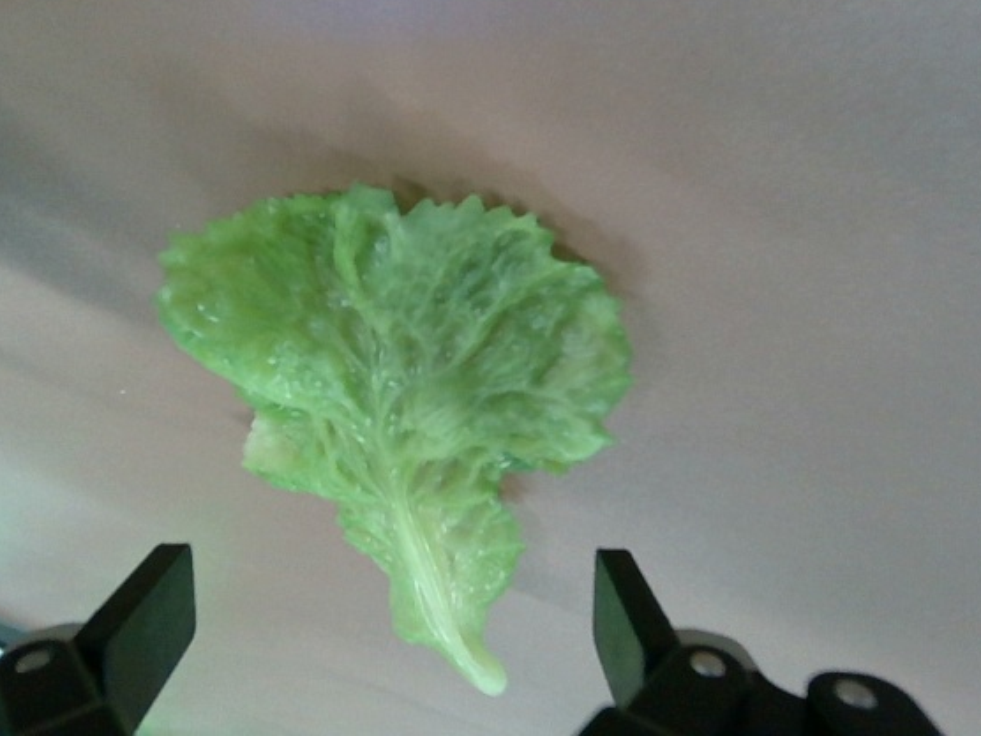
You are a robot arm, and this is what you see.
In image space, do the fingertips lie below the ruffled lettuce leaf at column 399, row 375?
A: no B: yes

B

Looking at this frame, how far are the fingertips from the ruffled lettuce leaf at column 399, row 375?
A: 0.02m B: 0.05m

B

